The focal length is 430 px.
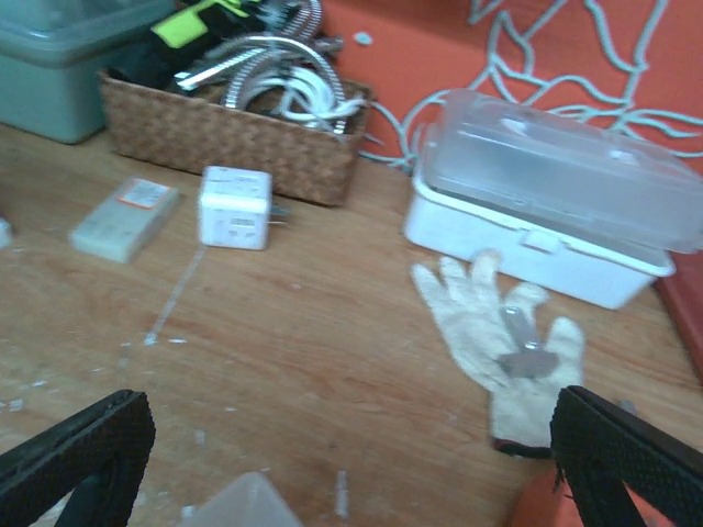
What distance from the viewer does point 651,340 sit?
0.439m

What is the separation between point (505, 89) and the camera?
51.9 cm

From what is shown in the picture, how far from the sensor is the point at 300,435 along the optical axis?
0.285 meters

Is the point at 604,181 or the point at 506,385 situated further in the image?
the point at 604,181

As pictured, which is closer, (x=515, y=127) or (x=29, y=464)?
(x=29, y=464)

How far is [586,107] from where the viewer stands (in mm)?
508

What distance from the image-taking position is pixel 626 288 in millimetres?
431

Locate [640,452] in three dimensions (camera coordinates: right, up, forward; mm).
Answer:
(46, -30, 66)

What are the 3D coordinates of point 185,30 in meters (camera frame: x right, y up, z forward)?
(-0.166, 0.236, 0.431)

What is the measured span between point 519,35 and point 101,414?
1.802 feet

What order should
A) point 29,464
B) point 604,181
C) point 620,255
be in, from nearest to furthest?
point 29,464 → point 604,181 → point 620,255

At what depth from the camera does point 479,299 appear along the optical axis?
0.415 metres

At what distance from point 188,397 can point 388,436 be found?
0.459 feet

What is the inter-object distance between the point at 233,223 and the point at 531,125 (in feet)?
0.986

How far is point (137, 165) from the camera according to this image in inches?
17.91

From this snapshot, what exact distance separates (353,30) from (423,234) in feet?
0.904

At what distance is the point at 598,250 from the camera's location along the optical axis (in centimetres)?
40.7
